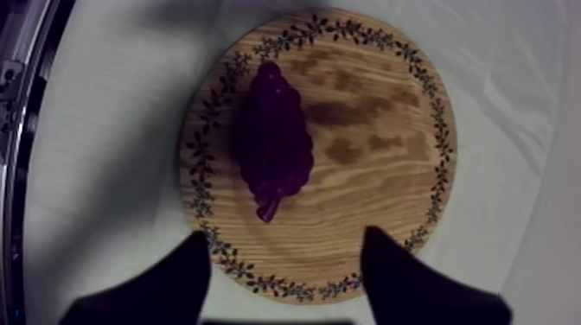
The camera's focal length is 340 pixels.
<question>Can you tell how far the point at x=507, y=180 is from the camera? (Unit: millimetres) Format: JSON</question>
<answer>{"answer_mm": 416}</answer>
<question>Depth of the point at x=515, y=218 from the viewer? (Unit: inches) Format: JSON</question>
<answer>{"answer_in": 17.4}</answer>
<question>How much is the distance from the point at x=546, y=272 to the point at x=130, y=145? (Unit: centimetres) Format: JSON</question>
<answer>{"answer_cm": 60.5}</answer>
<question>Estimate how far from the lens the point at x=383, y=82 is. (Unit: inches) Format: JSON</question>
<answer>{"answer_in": 12.8}</answer>
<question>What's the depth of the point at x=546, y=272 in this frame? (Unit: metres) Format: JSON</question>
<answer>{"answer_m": 0.420}</answer>
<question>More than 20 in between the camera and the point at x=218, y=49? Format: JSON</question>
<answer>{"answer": false}</answer>
